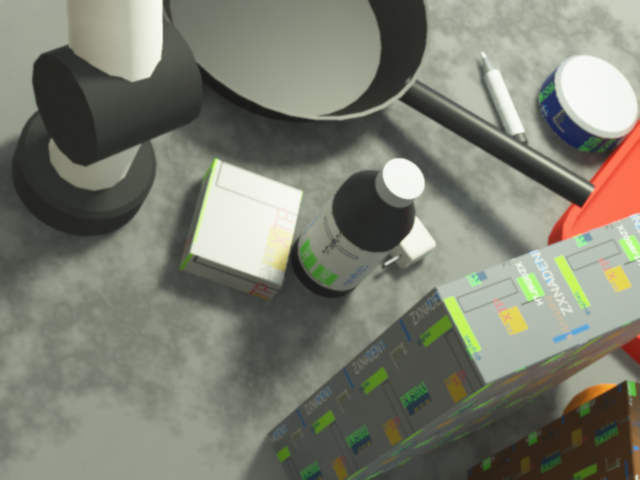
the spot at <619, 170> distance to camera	42.0 inches
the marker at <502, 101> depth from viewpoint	40.8 inches
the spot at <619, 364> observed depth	38.4 inches
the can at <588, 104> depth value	41.0 inches
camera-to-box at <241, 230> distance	33.9 inches
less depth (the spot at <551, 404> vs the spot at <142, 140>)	The spot at <142, 140>
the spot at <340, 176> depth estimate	37.5 inches
